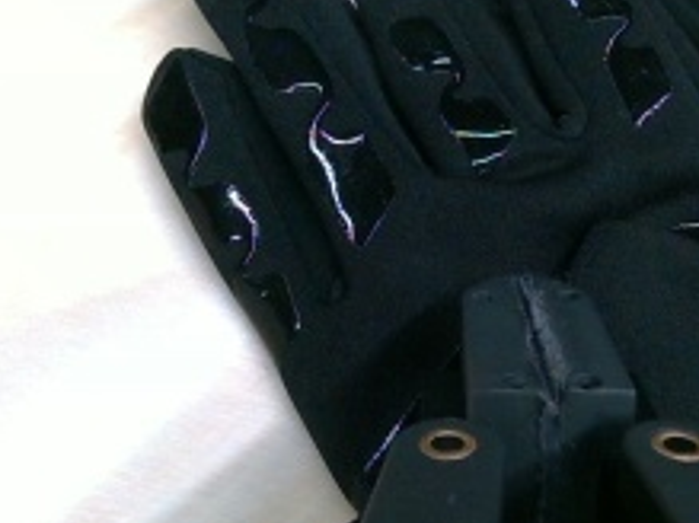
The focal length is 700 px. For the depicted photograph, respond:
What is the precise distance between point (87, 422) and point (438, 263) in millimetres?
58

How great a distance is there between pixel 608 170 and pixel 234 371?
0.230ft

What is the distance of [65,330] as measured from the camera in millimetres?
117

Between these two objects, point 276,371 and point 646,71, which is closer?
point 276,371

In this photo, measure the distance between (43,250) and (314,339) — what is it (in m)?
0.054

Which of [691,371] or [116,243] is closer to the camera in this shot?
[691,371]

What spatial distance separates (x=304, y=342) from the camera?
0.095 m

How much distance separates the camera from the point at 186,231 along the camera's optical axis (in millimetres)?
118

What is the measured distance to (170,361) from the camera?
4.52 inches

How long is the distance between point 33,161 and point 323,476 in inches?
2.98

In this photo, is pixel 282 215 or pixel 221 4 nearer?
pixel 282 215

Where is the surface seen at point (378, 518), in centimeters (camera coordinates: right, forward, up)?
(0.3, 6.1, -2.3)

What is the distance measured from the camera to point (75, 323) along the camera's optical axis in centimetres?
11.8

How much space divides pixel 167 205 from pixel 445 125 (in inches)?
1.91

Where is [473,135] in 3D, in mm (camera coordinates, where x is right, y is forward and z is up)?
(21, 116, 21)

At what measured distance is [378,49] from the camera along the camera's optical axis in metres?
0.126

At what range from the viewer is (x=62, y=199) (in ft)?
0.416

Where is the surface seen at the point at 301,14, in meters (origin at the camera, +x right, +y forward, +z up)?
(-0.007, 0.121, 0.042)

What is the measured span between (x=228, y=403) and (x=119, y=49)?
0.073 metres

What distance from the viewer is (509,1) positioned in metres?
0.139

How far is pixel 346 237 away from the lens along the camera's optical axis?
3.96 inches
